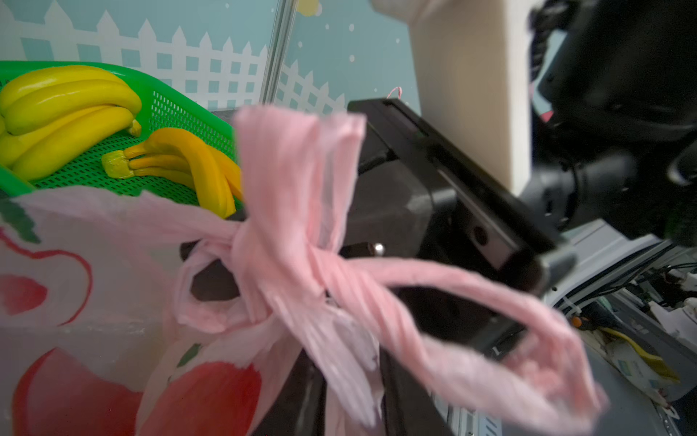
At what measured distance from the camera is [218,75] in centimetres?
64.2

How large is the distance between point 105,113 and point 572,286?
0.930 meters

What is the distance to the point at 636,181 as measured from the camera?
0.107 m

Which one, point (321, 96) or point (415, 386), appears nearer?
point (415, 386)

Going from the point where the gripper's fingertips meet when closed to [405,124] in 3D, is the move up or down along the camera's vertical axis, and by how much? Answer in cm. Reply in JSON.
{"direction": "up", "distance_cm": 8.6}

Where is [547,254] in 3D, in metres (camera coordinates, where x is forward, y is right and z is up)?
(0.067, 0.054, -0.011)

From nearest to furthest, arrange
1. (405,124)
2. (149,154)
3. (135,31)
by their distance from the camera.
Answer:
(405,124) < (149,154) < (135,31)

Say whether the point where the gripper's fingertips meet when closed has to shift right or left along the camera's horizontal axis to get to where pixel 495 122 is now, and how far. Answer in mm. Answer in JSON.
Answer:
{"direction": "right", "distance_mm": 40}

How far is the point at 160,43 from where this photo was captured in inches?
19.79

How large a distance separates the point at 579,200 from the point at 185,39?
28.44 inches

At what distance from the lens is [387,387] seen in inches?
2.74

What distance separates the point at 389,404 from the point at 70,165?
1.693ft

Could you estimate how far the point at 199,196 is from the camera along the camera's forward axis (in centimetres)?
32.8

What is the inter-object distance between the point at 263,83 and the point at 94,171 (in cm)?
54.5

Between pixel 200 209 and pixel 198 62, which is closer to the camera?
pixel 200 209

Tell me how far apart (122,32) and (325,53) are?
439 mm

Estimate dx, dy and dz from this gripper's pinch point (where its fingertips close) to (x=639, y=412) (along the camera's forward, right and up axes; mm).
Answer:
(412, 600, -343)

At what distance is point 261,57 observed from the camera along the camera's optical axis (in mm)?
725

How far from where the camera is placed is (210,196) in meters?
0.322

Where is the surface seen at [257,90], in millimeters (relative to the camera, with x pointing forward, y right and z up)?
(782, -302, 364)

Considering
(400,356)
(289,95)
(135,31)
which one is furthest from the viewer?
(289,95)

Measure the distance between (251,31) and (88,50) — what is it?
0.353m

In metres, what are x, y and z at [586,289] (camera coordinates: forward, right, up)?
(0.569, 0.549, -0.171)

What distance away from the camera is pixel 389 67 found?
2.047 feet

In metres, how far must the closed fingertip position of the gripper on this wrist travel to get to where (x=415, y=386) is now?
0.034

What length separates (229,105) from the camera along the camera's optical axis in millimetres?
727

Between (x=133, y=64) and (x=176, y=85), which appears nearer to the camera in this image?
(x=133, y=64)
